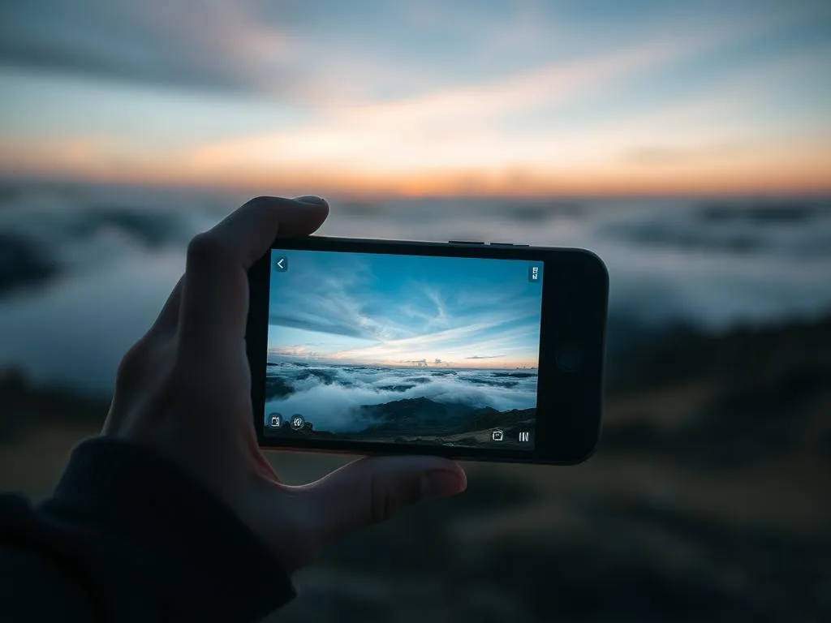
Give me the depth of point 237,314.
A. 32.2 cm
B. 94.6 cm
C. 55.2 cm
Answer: A
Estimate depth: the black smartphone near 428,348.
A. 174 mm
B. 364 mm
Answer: B
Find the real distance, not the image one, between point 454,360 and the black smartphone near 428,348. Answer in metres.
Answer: 0.011 m
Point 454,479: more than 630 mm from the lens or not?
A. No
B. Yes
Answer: A
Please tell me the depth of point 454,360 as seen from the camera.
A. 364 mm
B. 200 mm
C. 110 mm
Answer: A
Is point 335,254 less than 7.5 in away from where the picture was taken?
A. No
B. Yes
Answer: A
